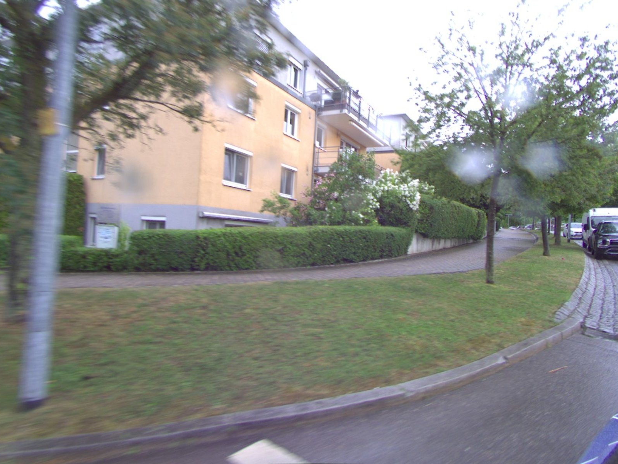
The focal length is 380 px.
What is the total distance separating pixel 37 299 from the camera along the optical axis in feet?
15.5

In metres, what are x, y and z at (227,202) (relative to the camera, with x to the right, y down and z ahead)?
(-3.02, -1.07, 14.26)

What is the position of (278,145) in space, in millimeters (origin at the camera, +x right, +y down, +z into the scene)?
(-1339, -3650, 16915)

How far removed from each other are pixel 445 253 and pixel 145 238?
445 inches

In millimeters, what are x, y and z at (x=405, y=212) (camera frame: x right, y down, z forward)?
(3517, -704, 13896)

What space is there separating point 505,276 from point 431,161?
11.2 ft

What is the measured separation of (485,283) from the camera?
7472mm

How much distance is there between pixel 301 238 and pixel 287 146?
7.76 metres

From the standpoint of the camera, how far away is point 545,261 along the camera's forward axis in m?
11.7

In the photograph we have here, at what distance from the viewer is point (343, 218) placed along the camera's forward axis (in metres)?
14.1

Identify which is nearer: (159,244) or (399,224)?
(159,244)

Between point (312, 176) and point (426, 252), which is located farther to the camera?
point (312, 176)

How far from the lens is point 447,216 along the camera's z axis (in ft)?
54.3

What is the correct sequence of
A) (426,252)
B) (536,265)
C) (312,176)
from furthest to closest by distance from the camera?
(312,176), (426,252), (536,265)

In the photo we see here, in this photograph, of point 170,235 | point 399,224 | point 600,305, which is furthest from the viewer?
point 399,224

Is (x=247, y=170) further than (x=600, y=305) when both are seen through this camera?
Yes

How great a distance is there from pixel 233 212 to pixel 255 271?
501 centimetres

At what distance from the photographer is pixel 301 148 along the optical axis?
61.1 feet

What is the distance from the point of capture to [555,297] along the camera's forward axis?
6572 millimetres

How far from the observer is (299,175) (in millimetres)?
18541

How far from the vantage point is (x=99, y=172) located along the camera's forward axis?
1631cm

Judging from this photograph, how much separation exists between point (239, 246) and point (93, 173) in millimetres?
9636

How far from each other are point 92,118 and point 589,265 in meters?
13.1
